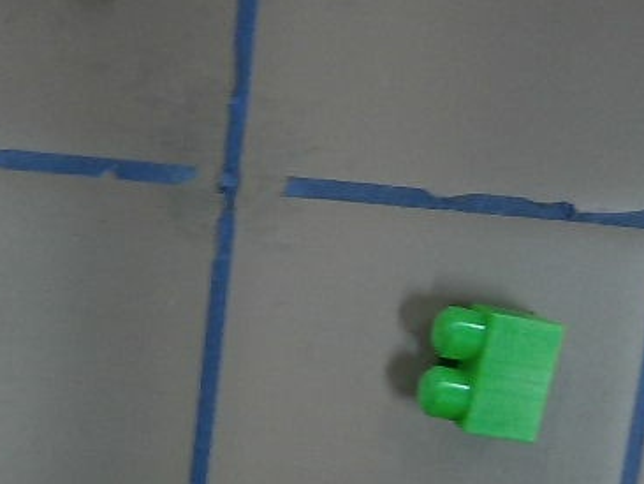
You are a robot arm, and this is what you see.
I'd like the distance from the camera to the point at column 291, row 101. (Unit: cm)
Answer:
41.7 cm
Please tell me the depth of the point at column 294, row 291 as seen from the camera. (Unit: cm)
Answer:
42.7 cm
What depth does the camera see the point at column 208, row 249 at? (Unit: cm)
Answer:
41.7 cm
The point at column 240, row 395 closer than 80 cm to the lens?
Answer:
yes
Looking at this photo, what's the depth of the point at column 403, row 113? (Unit: cm)
Answer:
42.7 cm
How far from the camera would you say the point at column 599, row 402 is? (Unit: cm)
Answer:
46.2 cm
Q: distance between the point at column 403, row 113 and the point at column 498, row 118? (Unit: cm)
Answer:
5.0 cm
